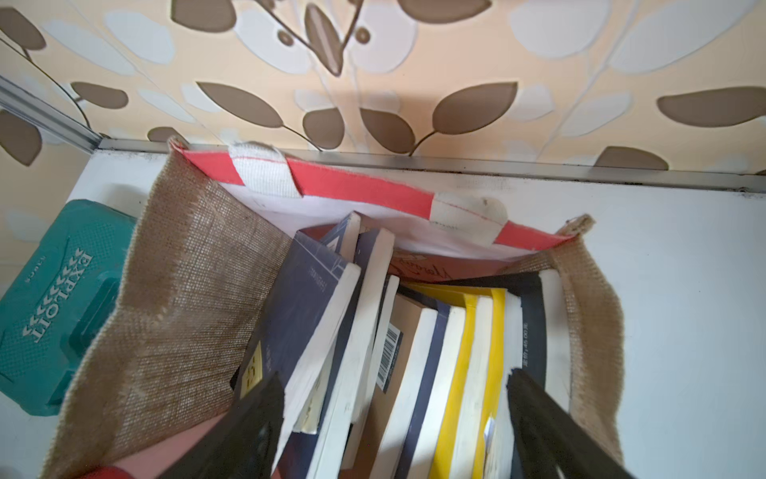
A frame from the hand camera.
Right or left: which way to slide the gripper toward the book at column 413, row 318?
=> right
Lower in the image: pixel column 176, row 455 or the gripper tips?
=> pixel column 176, row 455
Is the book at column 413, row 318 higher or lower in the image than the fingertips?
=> higher
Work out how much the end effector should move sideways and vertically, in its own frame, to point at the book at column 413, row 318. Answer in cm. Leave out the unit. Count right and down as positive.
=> 1.6, 4.9
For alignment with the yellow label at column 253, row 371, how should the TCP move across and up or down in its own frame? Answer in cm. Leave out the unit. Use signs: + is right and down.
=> -10.9, 9.7
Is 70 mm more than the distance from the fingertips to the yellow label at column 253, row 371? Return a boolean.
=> false
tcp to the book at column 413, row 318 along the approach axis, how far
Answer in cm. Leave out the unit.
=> 8.6
